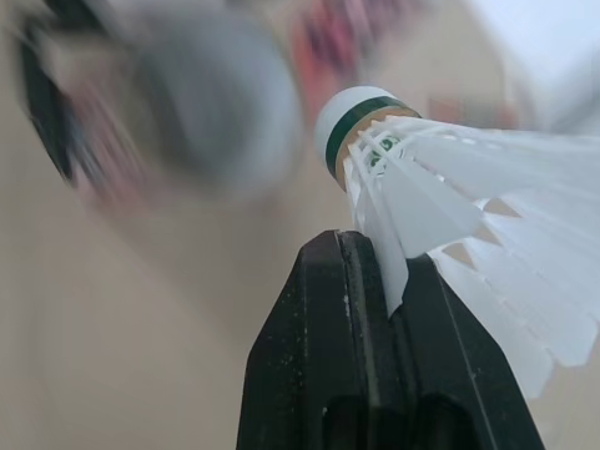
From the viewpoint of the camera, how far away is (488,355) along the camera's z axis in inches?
2.43

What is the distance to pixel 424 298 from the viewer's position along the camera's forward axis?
0.219 ft

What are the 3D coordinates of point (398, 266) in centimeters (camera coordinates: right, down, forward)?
(1.4, 0.6, 7.1)

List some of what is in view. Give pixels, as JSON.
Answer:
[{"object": "shuttlecock", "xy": [499, 212]}]

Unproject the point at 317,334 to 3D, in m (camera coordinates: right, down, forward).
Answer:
(0.002, 0.014, 0.063)

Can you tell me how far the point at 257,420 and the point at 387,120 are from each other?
7.2 cm

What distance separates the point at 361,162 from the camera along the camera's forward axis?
97mm

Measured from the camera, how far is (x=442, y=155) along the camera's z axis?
9.6 centimetres

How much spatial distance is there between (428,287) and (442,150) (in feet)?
0.13

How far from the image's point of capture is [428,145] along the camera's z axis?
0.320 ft

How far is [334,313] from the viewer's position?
0.07m

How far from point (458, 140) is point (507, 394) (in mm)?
56

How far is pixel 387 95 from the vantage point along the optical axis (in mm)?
122

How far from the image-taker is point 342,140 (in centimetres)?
10.9
